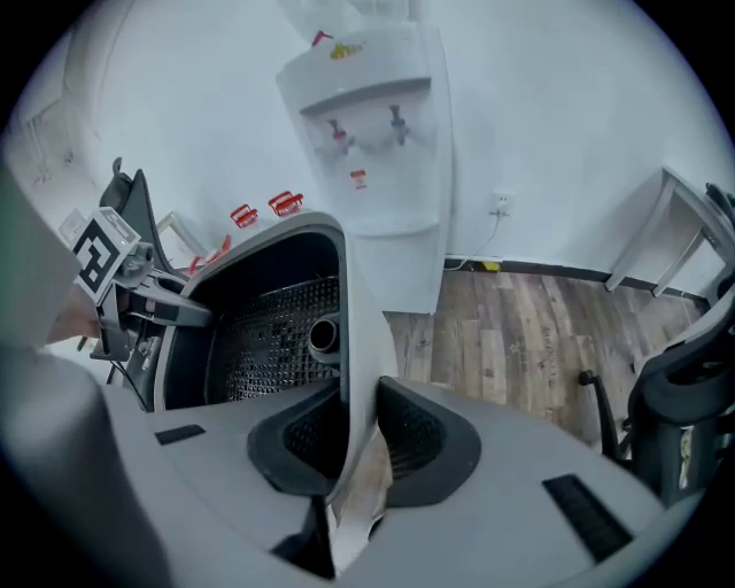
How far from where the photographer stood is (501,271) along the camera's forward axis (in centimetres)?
76.1

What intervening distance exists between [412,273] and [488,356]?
17.64 inches

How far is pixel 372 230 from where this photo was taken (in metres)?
0.424

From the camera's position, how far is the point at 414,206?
14.68 inches

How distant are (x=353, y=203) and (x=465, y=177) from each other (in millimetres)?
433

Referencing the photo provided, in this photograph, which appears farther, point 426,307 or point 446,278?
point 446,278

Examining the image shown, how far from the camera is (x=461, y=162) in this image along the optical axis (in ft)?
1.511

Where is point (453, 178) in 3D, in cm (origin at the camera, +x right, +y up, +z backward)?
(30.5, 40.6, -51.3)

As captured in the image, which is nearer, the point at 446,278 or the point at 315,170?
the point at 315,170

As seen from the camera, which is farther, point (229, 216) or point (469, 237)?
point (229, 216)

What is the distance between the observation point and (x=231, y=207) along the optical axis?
80.2 cm

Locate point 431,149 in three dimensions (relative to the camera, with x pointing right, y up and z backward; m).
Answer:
(0.120, 0.268, -0.260)

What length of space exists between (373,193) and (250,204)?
0.793 meters

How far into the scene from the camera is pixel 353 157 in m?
0.309

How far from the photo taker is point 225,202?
0.778 meters

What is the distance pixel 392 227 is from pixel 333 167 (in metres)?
0.196

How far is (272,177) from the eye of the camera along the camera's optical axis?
2.076 feet

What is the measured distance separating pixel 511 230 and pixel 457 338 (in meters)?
0.516

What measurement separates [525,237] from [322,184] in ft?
2.724

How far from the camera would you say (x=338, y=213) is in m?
0.428

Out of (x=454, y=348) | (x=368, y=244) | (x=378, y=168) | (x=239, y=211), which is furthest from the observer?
(x=239, y=211)

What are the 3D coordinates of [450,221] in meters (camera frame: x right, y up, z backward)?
(0.347, 0.298, -0.649)

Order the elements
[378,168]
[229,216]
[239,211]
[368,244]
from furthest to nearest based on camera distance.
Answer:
[229,216], [239,211], [368,244], [378,168]
